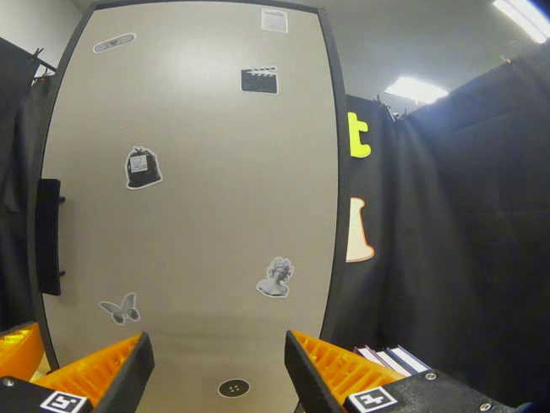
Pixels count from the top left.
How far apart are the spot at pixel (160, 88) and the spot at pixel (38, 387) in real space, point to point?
324 millimetres
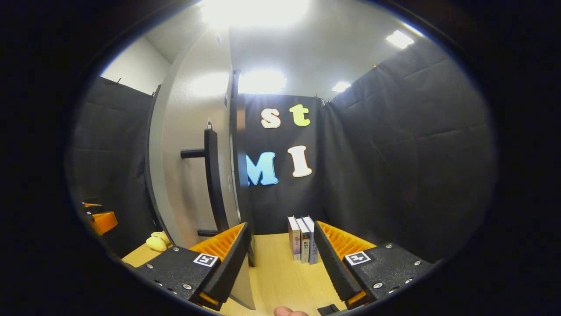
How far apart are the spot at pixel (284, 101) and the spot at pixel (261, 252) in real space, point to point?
1489 millimetres
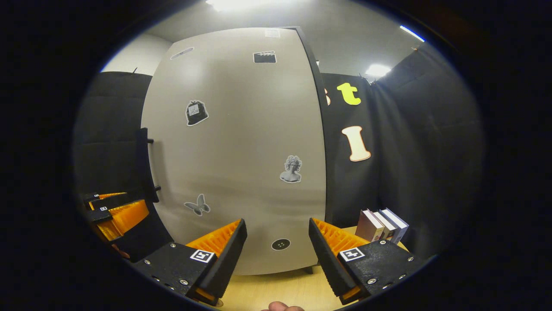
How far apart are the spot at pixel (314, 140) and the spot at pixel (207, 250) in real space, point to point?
240 millimetres
